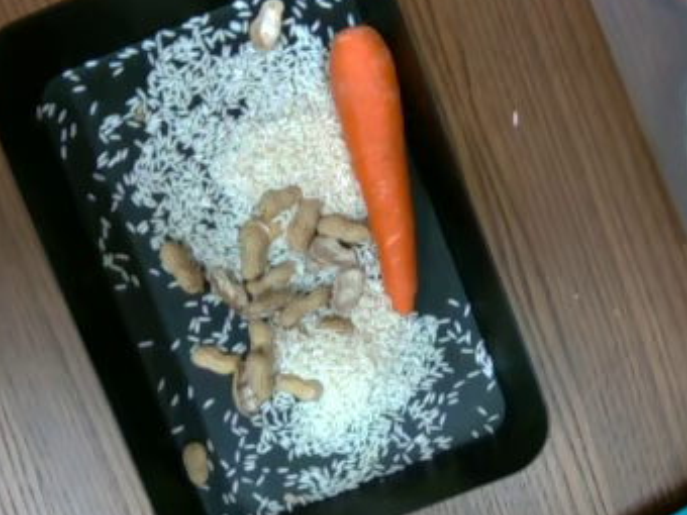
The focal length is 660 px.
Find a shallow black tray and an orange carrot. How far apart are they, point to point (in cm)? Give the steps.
Shallow black tray: at (108, 17), depth ≈ 30.4 cm
Orange carrot: at (364, 79), depth ≈ 29.5 cm
Gap in the image plane ≈ 12.4 cm
Depth gap = 30.4 - 29.5 = 0.9 cm
Straight-line distance = sqrt(gap in the image plane^2 + depth gap^2) = sqrt(12.4^2 + 0.9^2) = 12.4 cm
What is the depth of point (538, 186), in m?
0.33
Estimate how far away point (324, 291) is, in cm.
32.7
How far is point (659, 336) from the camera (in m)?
0.34
